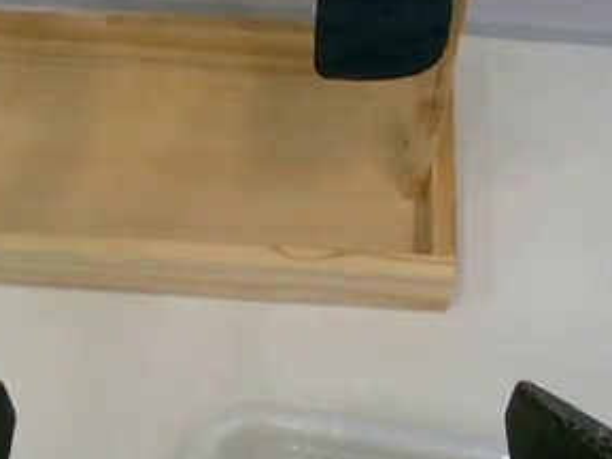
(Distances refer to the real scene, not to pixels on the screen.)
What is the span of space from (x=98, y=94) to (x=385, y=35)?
0.325m

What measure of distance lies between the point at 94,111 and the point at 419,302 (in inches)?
12.54

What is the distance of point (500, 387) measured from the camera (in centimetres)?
57.0

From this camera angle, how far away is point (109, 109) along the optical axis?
0.703 meters

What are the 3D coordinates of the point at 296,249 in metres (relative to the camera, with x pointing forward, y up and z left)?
(0.572, -0.014, 0.007)

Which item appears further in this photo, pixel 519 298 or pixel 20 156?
pixel 20 156

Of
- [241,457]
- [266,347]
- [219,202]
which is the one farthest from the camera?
[219,202]

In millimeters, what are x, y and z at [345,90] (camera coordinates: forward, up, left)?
(713, 116, -33)

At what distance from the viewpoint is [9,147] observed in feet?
2.237

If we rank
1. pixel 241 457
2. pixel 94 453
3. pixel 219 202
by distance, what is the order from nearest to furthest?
1. pixel 241 457
2. pixel 94 453
3. pixel 219 202

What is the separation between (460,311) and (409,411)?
8.7cm

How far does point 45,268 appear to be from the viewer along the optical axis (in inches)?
23.34

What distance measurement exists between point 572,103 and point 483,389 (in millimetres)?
278

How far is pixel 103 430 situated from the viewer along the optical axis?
1.810 ft

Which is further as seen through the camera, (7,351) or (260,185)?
(260,185)

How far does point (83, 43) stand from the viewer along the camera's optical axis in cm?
71.6

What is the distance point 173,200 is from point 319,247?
0.122 m

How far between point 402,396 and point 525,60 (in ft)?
1.103

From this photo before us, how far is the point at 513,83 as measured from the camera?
72.5 cm

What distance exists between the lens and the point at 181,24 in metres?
0.696

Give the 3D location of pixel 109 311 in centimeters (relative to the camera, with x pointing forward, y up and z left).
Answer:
(60.2, -6.0, 14.4)

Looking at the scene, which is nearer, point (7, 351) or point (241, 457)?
point (241, 457)

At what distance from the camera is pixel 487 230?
64.2cm
